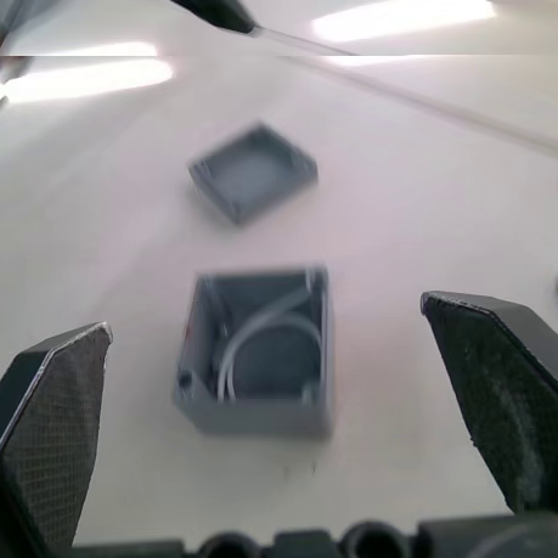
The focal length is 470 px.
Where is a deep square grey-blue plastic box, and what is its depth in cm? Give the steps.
Location: (269, 164)
Edges: (211, 198), (295, 147)
Size in the image = sqrt((295 - 211)^2 + (198 - 147)^2) = 98 px
Physical size: about 7.9 cm
Depth = focal length * physical size / size in the image = 470 * 7.9 / 98 = 37.9 cm
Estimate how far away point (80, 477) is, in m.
0.083
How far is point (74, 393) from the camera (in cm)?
8.5
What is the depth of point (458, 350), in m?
0.091
